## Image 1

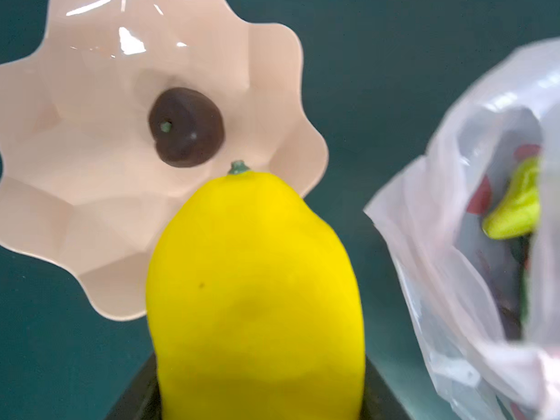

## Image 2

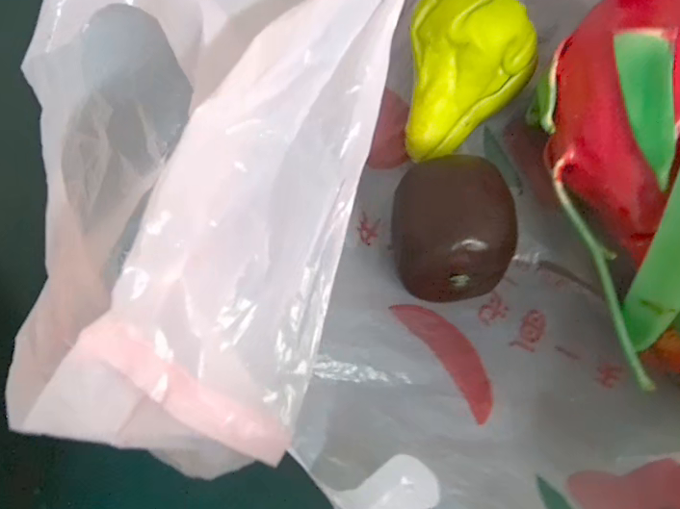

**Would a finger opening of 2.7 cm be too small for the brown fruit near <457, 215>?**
Yes.

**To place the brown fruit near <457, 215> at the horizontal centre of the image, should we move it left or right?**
Left.

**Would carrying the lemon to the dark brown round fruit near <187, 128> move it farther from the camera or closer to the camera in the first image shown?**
Farther.

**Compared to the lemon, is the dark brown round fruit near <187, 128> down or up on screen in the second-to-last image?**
Up.

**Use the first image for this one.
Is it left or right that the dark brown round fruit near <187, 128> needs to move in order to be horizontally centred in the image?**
Right.

